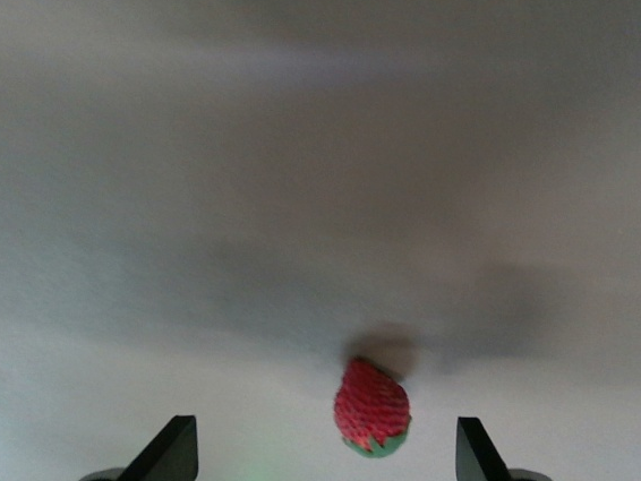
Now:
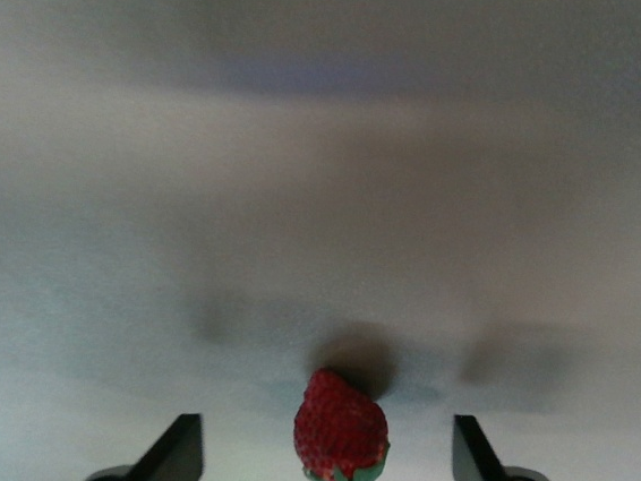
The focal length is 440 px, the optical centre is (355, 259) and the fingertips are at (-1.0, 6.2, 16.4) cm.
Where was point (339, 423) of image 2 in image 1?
[371, 402]
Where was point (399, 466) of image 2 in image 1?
[419, 433]
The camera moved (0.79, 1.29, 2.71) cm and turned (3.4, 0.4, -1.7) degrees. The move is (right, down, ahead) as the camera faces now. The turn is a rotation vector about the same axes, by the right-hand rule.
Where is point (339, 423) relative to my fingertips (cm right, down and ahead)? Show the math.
Same point in image 1: (371, 402)
Lens distortion: small
With the camera's turn undone = (371, 402) rotated by (-3.4, -0.4, 1.7) degrees = (364, 432)
Shift in x = 364 - 339 = 25 px
Pixels from centre = 364 - 355 = 9 px
Depth = (focal length · move right - pixels from centre · move ahead) / shift = (440 · 0.79 - 9 · 2.71) / 25 = (347.6 - 24.39) / 25 = 323.21 / 25 = 12.9 cm
Right of the camera = (x - centre x) · depth / focal length = (339 - 355) · 12.9 / 440 = -0.5 cm
Down from the camera = (y - centre y) · depth / focal length = (423 - 259) · 12.9 / 440 = 4.8 cm
Offset = (right, down, depth) - fingertips = (-0.5, 4.8, 12.9) - (-1.0, 6.2, 16.4) = (0.5, -1.4, -3.5) cm
Is that point where the fingertips would close? maybe
